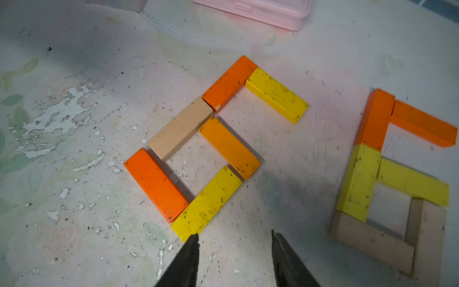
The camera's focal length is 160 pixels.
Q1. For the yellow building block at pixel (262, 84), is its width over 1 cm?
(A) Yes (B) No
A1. (A)

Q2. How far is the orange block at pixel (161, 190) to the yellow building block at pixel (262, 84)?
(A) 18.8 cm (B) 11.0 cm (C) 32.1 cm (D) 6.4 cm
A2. (A)

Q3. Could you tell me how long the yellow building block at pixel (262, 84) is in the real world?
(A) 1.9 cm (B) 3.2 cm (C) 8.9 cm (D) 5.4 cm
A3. (C)

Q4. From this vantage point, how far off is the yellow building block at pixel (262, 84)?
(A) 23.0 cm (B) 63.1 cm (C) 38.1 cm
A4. (A)

